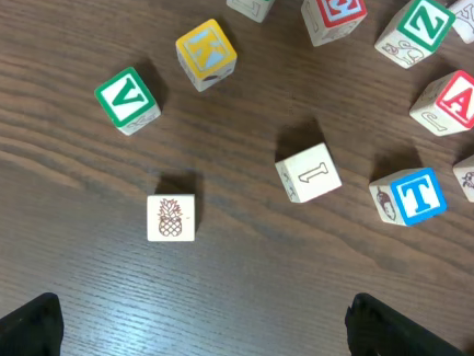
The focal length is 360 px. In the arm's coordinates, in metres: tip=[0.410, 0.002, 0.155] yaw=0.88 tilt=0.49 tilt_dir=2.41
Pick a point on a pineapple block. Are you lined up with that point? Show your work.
Pineapple block: at (171, 207)
Spot straight below the gripper: (194, 243)
Error right in the picture ≈ -0.016 m
Error up in the picture ≈ 0.027 m
Picture right, in the arm's axes = (cos(yaw), sin(yaw)) = (cos(0.88), sin(0.88)) = (0.637, 0.771)
Picture up, in the arm's axes = (-sin(yaw), cos(yaw)) = (-0.771, 0.637)
Move = error right × picture right + error up × picture up = -0.016 × (0.637, 0.771) + 0.027 × (-0.771, 0.637) = (-0.031, 0.005) m
Goal = tip + move = (0.410, 0.002) + (-0.031, 0.005) = (0.379, 0.007) m
Distance to move = √((-0.031)² + 0.005²) = 0.031 m
Lined up (within 0.02 m)? 0.031 ≥ 0.02, so no
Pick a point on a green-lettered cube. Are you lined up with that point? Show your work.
Green-lettered cube: at (127, 101)
Spot straight below the gripper: (194, 243)
Error right in the picture ≈ -0.045 m
Error up in the picture ≈ 0.094 m
Picture right, in the arm's axes = (cos(yaw), sin(yaw)) = (cos(0.88), sin(0.88)) = (0.637, 0.771)
Picture up, in the arm's axes = (-sin(yaw), cos(yaw)) = (-0.771, 0.637)
Move = error right × picture right + error up × picture up = -0.045 × (0.637, 0.771) + 0.094 × (-0.771, 0.637) = (-0.101, 0.025) m
Goal = tip + move = (0.410, 0.002) + (-0.101, 0.025) = (0.309, 0.027) m
Distance to move = √((-0.101)² + 0.025²) = 0.104 m
Lined up (within 0.02 m)? 0.104 ≥ 0.02, so no
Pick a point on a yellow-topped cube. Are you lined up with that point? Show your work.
Yellow-topped cube: at (207, 56)
Spot straight below the gripper: (194, 243)
Error right in the picture ≈ 0.005 m
Error up in the picture ≈ 0.124 m
Picture right, in the arm's axes = (cos(yaw), sin(yaw)) = (cos(0.88), sin(0.88)) = (0.637, 0.771)
Picture up, in the arm's axes = (-sin(yaw), cos(yaw)) = (-0.771, 0.637)
Move = error right × picture right + error up × picture up = 0.005 × (0.637, 0.771) + 0.124 × (-0.771, 0.637) = (-0.092, 0.083) m
Goal = tip + move = (0.410, 0.002) + (-0.092, 0.083) = (0.318, 0.085) m
Distance to move = √((-0.092)² + 0.083²) = 0.124 m
Lined up (within 0.02 m)? 0.124 ≥ 0.02, so no
